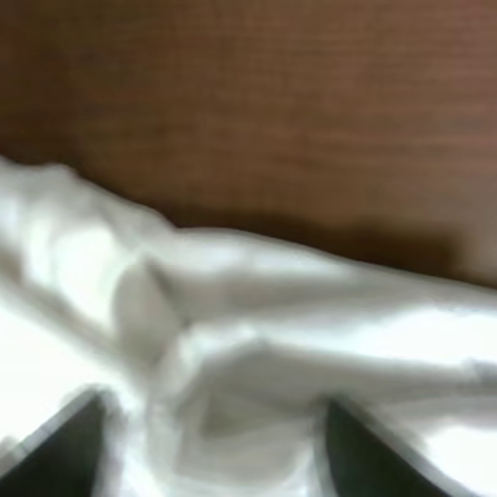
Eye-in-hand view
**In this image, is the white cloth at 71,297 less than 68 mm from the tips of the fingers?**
No

